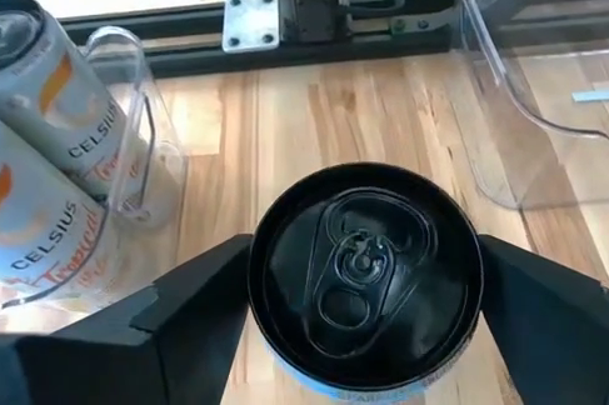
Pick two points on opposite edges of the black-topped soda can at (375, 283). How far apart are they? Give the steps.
Physical size ≈ 5.3 cm
Endpoints: (249, 269), (480, 295)
Size in pixels = √((480 − 249)² + (295 − 269)²) = 232 px
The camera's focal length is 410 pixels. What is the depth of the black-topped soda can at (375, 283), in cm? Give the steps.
Distance from the camera = focal length × physical size / size in pixels = 410 × 5.3 / 232 = 9.4 cm
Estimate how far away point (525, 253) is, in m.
0.092
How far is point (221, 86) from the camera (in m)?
0.358
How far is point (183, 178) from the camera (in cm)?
30.8
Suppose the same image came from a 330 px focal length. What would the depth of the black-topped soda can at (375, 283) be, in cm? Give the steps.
Distance from the camera = focal length × physical size / size in pixels = 330 × 5.3 / 232 = 7.5 cm
